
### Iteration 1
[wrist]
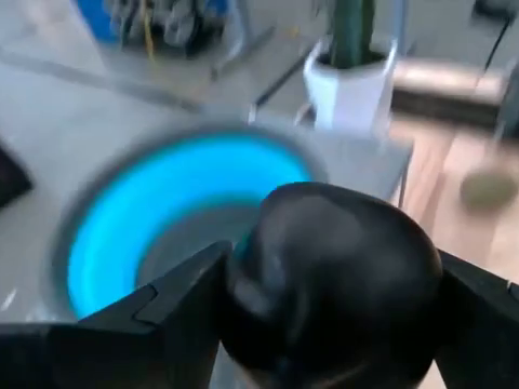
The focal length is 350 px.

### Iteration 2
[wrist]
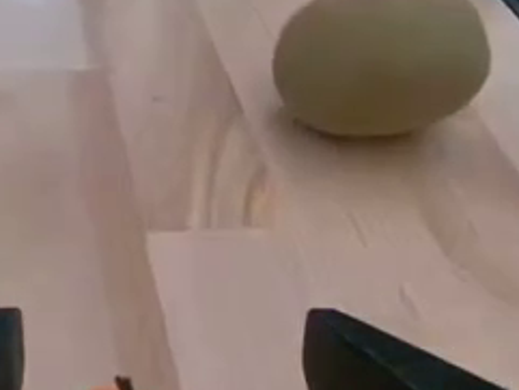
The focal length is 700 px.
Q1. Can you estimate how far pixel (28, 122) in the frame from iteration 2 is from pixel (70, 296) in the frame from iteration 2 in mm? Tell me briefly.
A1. Approximately 72 millimeters.

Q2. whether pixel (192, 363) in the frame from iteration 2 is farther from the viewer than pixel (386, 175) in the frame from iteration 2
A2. no

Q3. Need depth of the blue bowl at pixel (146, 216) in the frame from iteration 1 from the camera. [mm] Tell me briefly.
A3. 311 millimeters or so.

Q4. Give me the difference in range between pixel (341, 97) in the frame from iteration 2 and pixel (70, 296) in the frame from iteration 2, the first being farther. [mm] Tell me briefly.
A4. Approximately 56 millimeters.

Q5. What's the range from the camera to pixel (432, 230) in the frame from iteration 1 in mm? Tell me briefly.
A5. Looks like 450 millimeters.

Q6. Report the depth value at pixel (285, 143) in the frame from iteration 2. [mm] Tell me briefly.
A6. 250 millimeters.

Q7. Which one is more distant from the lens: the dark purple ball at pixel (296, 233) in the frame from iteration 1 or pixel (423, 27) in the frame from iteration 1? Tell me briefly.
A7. Looks like pixel (423, 27) in the frame from iteration 1.

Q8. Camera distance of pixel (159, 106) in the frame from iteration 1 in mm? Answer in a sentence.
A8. It's about 2489 millimeters away.

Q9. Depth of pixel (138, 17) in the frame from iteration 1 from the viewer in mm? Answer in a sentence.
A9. Pixel (138, 17) in the frame from iteration 1 sits about 2905 millimeters away.

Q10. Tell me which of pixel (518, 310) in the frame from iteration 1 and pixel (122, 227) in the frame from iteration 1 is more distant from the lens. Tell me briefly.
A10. Probably pixel (122, 227) in the frame from iteration 1.

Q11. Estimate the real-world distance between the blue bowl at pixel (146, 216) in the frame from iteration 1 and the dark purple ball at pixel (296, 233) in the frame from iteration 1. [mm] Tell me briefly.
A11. About 255 millimeters, straight-line.

